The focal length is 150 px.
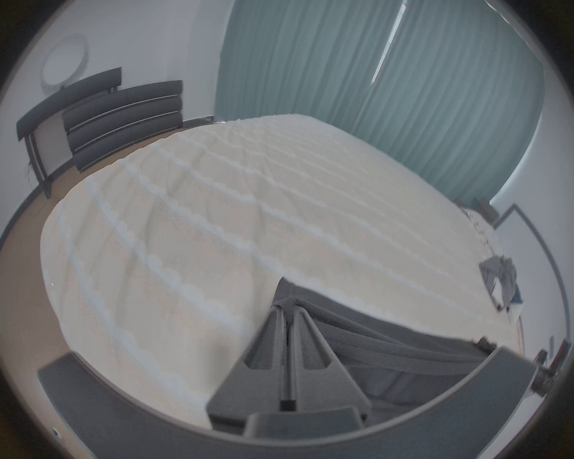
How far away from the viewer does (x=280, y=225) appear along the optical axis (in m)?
0.213

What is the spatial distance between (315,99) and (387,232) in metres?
1.497

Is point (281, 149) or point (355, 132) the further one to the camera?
point (355, 132)

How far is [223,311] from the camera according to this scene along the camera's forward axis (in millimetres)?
125

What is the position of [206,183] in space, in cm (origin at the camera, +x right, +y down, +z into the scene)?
(-12.9, -7.5, 23.1)

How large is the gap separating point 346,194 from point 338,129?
3.196 ft

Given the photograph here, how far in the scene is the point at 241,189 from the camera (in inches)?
9.44

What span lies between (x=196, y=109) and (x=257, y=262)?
2139mm

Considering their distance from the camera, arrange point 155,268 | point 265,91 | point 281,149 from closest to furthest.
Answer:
point 155,268 < point 281,149 < point 265,91

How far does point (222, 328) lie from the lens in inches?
4.52

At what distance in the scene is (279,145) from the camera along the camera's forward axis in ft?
1.348

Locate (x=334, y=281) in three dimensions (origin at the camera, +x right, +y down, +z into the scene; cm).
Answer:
(5.9, 6.3, 18.0)

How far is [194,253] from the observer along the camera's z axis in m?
0.153

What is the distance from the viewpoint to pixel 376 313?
0.163 meters

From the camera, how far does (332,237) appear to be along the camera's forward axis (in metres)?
0.227

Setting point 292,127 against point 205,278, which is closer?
point 205,278

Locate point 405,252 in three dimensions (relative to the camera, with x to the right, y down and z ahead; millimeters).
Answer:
(234, 44, 256)

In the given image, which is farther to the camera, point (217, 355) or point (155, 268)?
point (155, 268)

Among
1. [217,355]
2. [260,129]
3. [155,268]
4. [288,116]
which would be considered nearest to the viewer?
[217,355]

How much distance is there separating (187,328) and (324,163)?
0.450 metres

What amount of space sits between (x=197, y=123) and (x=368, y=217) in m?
2.154

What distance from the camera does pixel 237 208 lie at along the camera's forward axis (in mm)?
210

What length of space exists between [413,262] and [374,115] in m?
1.414
